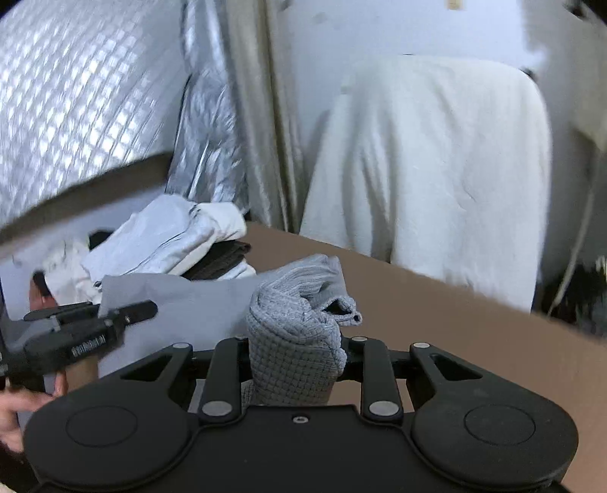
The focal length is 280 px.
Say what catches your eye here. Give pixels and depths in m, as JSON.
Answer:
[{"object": "brown table", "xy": [474, 326], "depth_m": 0.456}]

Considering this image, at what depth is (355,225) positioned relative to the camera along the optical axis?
0.95m

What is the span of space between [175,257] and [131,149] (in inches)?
26.00

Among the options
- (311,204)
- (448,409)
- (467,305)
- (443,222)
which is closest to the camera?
(448,409)

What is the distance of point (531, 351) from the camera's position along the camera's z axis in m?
0.37

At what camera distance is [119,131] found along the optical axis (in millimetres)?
787

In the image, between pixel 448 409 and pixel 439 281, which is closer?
pixel 448 409

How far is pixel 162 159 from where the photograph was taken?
42.18 inches

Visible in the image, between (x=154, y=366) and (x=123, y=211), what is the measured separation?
1.16 meters

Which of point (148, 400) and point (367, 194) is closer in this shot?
point (148, 400)

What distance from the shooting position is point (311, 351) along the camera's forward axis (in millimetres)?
88

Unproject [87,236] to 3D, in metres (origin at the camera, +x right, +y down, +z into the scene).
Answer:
(-0.801, -0.091, 0.873)

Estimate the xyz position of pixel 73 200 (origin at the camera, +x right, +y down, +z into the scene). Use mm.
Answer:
(-844, -227, 812)

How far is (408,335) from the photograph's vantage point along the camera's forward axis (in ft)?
1.54

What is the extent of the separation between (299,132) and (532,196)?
1007 mm

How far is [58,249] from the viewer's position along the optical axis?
69.6 centimetres

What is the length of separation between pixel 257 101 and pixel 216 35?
386mm

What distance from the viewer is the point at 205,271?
54.7cm
